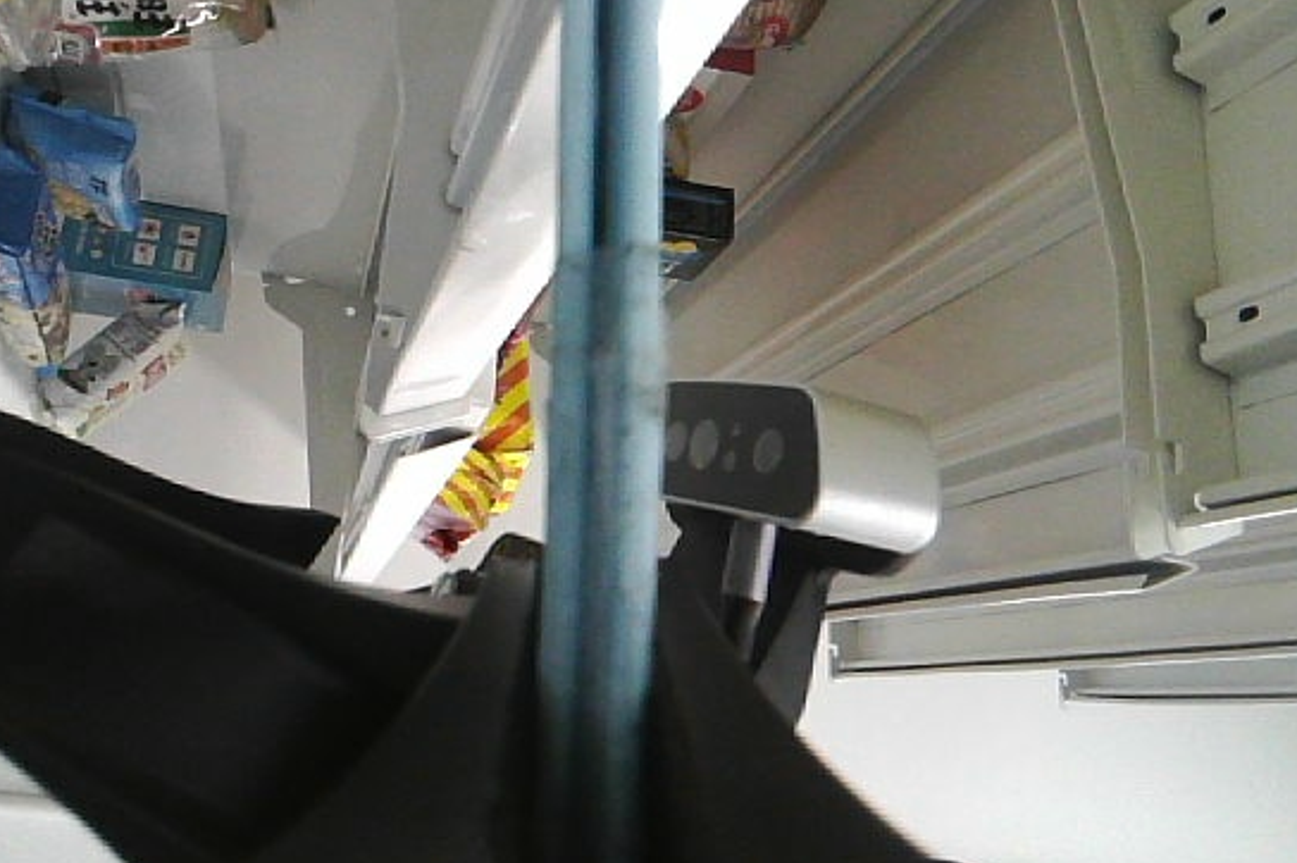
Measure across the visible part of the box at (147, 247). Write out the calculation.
Real size ≈ 9.4 cm
Edges: (140, 301), (154, 204)
Size in the image = √((154 − 140)² + (301 − 204)²) = 98 px
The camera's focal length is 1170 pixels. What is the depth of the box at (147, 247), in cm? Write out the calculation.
Depth = focal length × real size ÷ size in the image = 1170 × 9.4 ÷ 98 = 112.2 cm
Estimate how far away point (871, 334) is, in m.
0.743
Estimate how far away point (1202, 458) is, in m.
0.441
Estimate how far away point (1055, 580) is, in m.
0.514
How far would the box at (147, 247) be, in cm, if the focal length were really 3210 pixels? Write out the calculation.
Depth = focal length × real size ÷ size in the image = 3210 × 9.4 ÷ 98 = 307.9 cm
